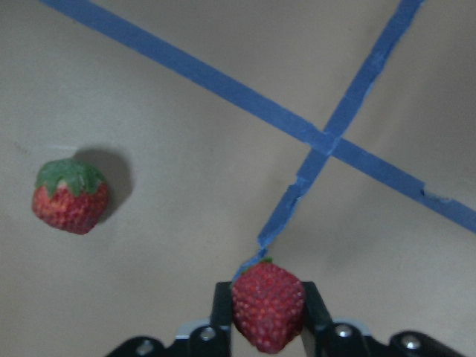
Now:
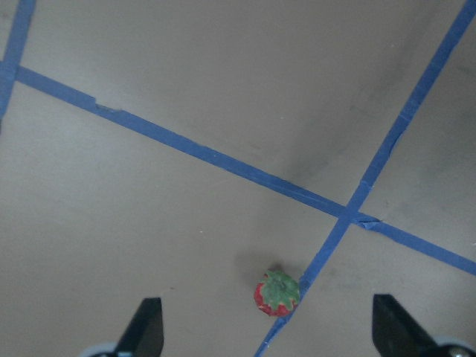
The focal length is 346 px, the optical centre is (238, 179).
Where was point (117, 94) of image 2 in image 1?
[457, 182]
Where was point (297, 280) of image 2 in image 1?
out of view
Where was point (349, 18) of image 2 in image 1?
out of view
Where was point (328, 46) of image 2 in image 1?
out of view
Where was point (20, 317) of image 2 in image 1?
out of view
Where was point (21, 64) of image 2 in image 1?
[346, 137]
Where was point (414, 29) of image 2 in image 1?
out of view
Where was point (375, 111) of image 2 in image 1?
out of view
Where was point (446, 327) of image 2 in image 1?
out of view
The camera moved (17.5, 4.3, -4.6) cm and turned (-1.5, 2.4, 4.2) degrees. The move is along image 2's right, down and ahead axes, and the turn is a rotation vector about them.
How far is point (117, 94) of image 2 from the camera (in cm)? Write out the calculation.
In image 1: (457, 182)
Lens distortion: small
Corrected for the turn = (457, 182) rotated by (1.5, -2.4, -4.2) degrees = (437, 158)
Shift in x = 437 - 117 = 320 px
Pixels from centre = 437 - 238 = 199 px
Depth = (focal length * move right - pixels from centre * move ahead) / shift = (346 * 17.5 - 199 * (-4.6)) / 320 = (6055 - (-915.4)) / 320 = 6970.4 / 320 = 21.8 cm
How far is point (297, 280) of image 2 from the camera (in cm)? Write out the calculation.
In image 1: out of view, so can't triangulate
Depth by eye ≈ 26.5 cm
